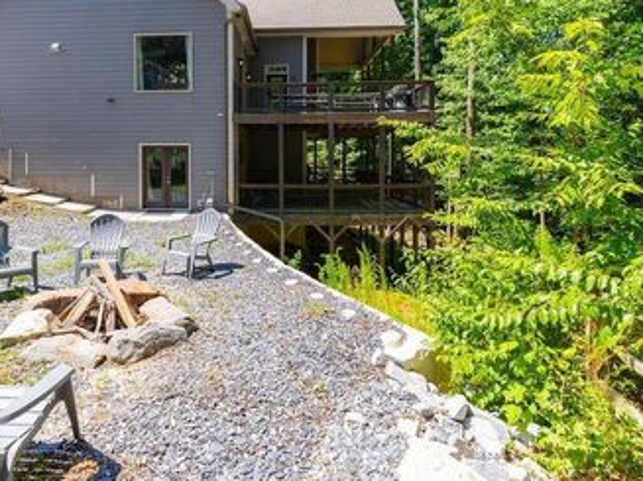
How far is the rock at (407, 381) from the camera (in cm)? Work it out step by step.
Endpoints: (384, 369), (429, 390)
Real span ≈ 40.4 cm
Span in pixels = sqrt((429 - 384)^2 + (390 - 369)^2) = 50 px
Focal length ≈ 510 px
Depth = focal length * real span / span in pixels = 510 * 40.4 / 50 = 412.1 cm
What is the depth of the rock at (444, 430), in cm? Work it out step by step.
Endpoints: (425, 424), (464, 437)
Real span ≈ 28.1 cm
Span in pixels = sqrt((464 - 425)^2 + (437 - 424)^2) = 41 px
Depth = focal length * real span / span in pixels = 510 * 28.1 / 41 = 349.5 cm
